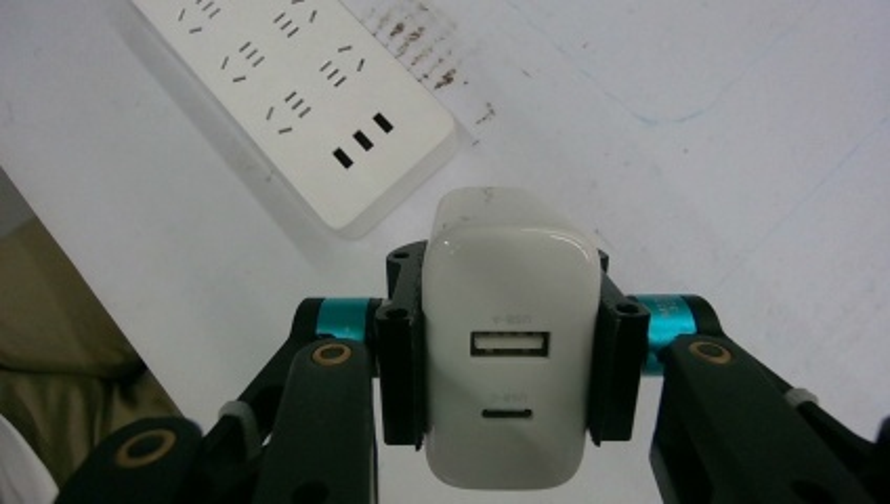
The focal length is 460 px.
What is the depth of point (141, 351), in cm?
25.9
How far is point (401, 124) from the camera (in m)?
0.238
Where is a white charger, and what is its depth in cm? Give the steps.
Pixel: (511, 263)
Edges: (427, 338), (592, 338)
Apparent size = 592 − 427 = 165 px
Actual size ≈ 3.0 cm
Distance = focal length × actual size / apparent size = 460 × 3.0 / 165 = 8.4 cm
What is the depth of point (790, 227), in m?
0.243
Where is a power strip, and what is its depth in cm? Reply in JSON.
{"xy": [345, 120], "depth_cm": 24.1}
